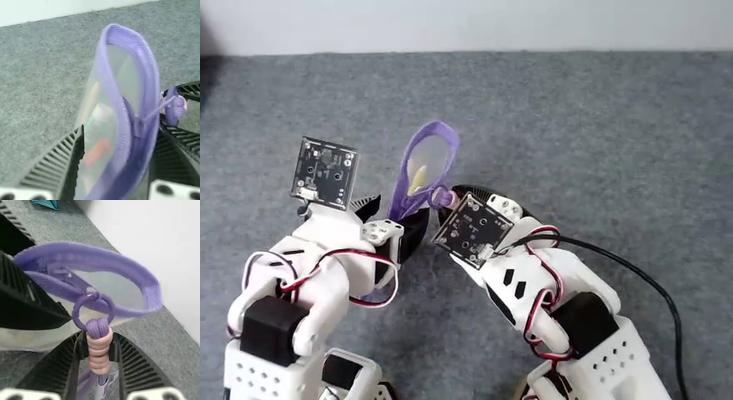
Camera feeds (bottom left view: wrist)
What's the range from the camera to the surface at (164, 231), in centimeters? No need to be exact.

45 centimeters

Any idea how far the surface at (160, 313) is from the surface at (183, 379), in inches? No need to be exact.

6 inches

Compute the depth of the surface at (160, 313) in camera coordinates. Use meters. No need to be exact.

0.46 meters

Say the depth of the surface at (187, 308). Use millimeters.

466 millimeters

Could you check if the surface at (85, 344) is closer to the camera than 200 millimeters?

yes

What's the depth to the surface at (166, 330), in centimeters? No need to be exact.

43 centimeters

